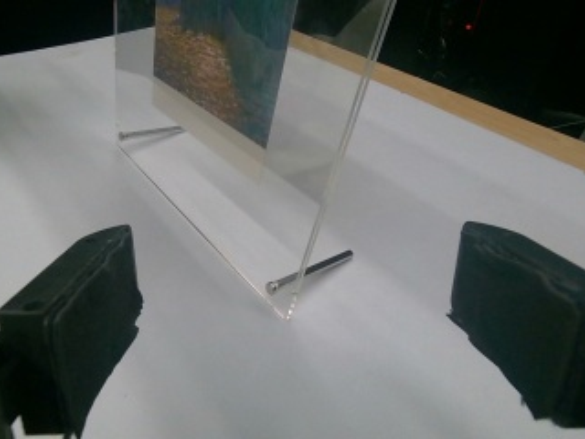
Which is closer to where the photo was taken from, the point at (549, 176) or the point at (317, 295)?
point at (317, 295)
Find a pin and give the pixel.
(329, 264)
